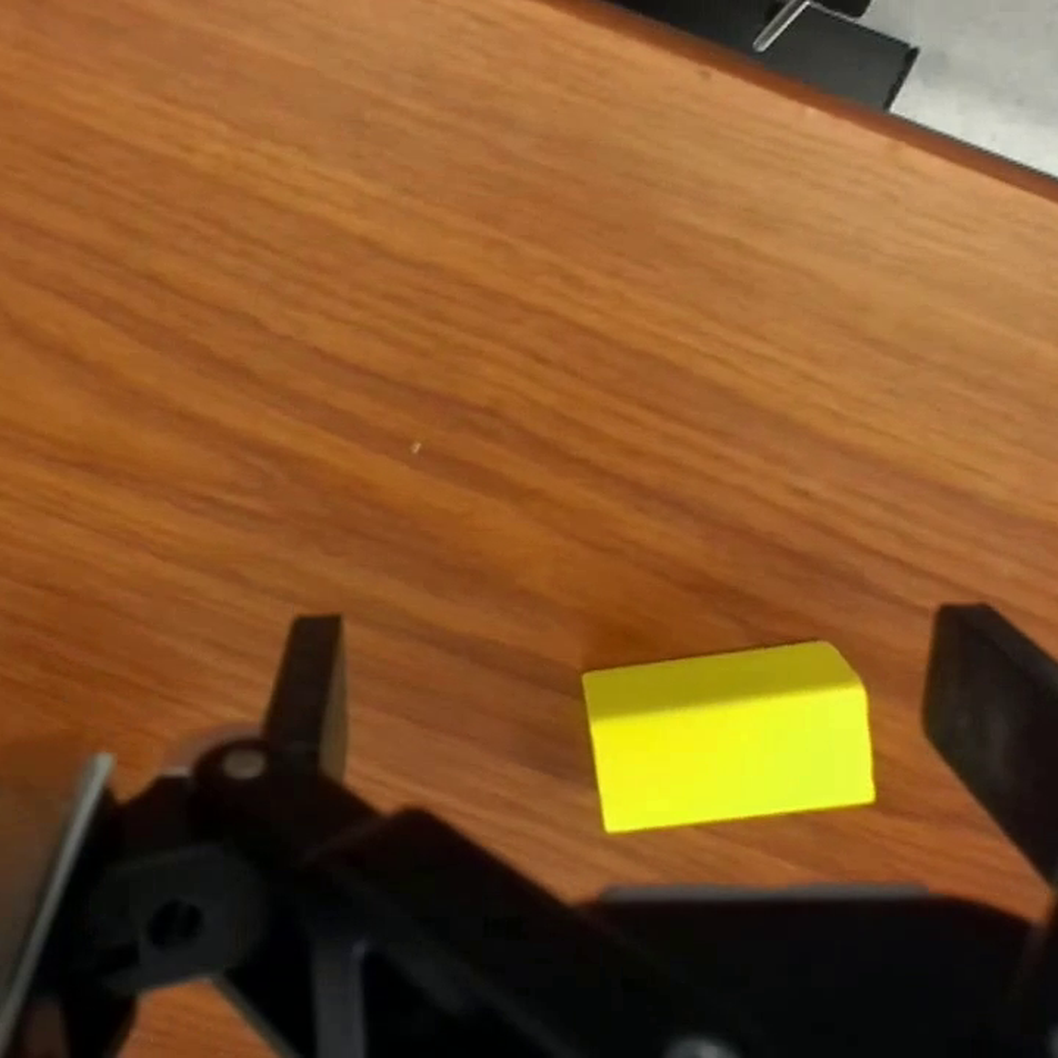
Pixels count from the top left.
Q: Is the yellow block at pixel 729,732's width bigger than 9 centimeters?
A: nope
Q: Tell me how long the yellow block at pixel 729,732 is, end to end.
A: 6.2 centimeters
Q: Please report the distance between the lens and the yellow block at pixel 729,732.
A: 24.8 centimeters
